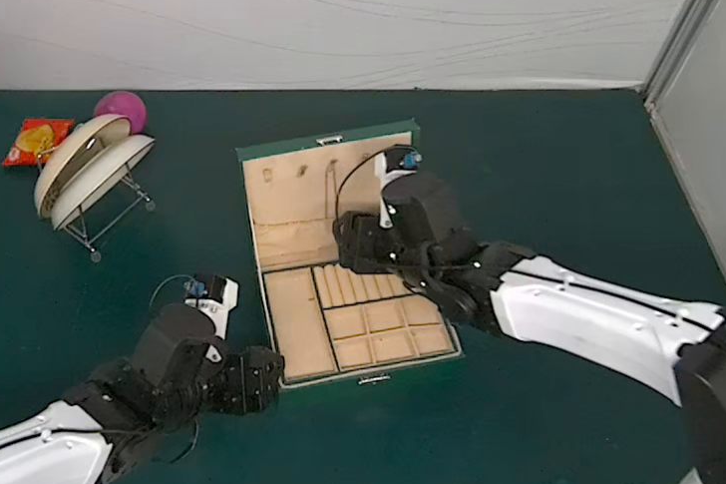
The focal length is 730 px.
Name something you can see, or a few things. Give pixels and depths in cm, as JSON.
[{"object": "red snack packet", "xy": [36, 139], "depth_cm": 114.8}, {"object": "cream plate front", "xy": [125, 159], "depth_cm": 91.7}, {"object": "wire plate rack", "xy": [129, 193], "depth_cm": 107.8}, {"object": "pink ball", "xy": [126, 104], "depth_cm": 114.5}]
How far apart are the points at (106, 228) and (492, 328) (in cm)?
58.0
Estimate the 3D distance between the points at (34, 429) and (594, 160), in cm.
96.0
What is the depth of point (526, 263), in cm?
65.0
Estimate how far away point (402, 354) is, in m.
0.89
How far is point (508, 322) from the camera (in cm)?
63.7
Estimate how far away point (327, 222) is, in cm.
90.9
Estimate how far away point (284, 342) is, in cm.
90.3
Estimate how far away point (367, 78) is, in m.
1.25
